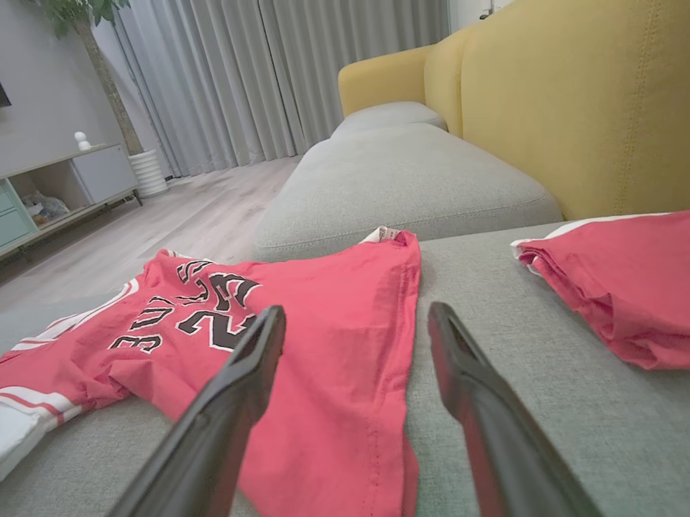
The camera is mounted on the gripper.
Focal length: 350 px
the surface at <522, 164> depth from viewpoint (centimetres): 80.3
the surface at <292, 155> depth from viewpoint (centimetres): 368.2
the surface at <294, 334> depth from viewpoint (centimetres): 22.9
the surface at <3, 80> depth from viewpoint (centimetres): 225.9
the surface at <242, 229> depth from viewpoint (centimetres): 183.9
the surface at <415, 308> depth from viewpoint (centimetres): 26.4
